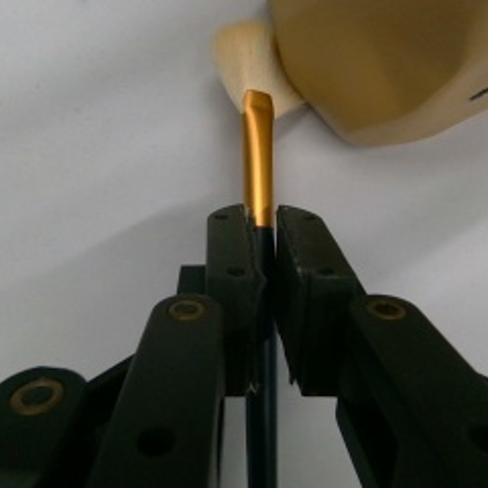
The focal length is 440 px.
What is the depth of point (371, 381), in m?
0.07
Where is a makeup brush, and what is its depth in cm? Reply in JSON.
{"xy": [259, 90], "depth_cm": 10.2}
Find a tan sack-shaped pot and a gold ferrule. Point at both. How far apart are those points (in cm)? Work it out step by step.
Tan sack-shaped pot: pixel (397, 66), depth ≈ 8.8 cm
Gold ferrule: pixel (257, 116), depth ≈ 10.0 cm
Gap across the image ≈ 2.8 cm
Depth gap = 10.0 - 8.8 = 1.2 cm
Straight-line distance = sqrt(gap across the image^2 + depth gap^2) = sqrt(2.8^2 + 1.2^2) = 3.0 cm
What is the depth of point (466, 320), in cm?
12.2
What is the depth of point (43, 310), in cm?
11.5
